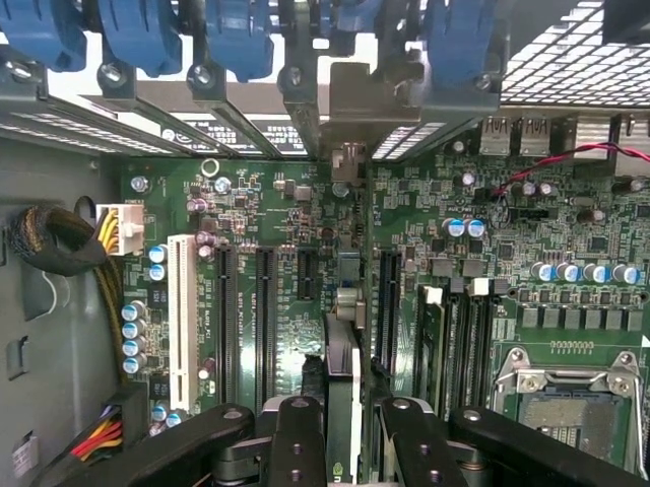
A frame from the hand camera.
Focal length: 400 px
Quick one: depth of the spot at pixel (609,289) in mm? 200 millimetres
What is the direct line distance between the spot at pixel (371,52) and the green motherboard located at (568,203) in mm? 158 millimetres
Could you figure out which of the spot at pixel (371,52) and the spot at pixel (485,388) is farther away? The spot at pixel (485,388)
